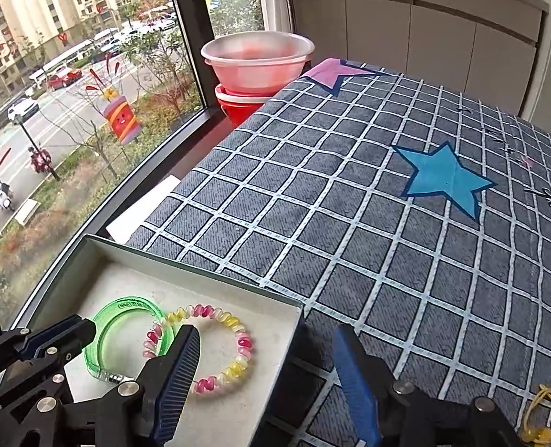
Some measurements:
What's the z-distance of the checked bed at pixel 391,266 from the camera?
8.6 in, roughly.
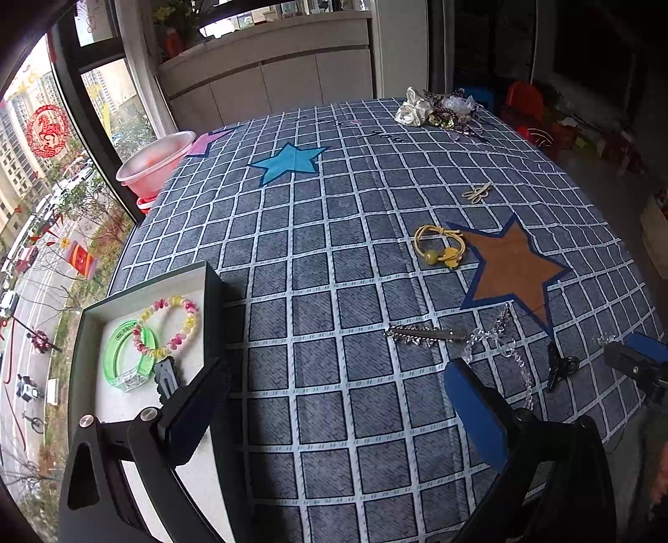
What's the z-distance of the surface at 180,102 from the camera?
36.5 in, roughly.
